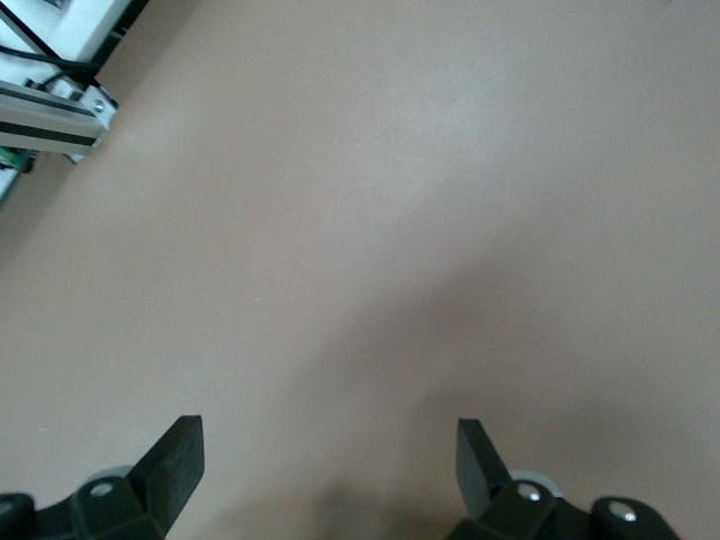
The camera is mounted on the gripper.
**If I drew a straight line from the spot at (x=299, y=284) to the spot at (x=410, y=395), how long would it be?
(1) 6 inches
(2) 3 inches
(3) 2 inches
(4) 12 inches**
1

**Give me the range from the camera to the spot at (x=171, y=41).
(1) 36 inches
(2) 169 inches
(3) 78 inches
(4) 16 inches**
4

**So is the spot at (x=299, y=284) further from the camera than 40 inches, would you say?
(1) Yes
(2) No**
2

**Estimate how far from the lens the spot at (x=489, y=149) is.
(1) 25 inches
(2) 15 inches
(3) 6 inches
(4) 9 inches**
2

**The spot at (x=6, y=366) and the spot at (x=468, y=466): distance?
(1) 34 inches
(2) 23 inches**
2

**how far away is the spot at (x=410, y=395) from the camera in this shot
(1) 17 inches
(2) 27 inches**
1

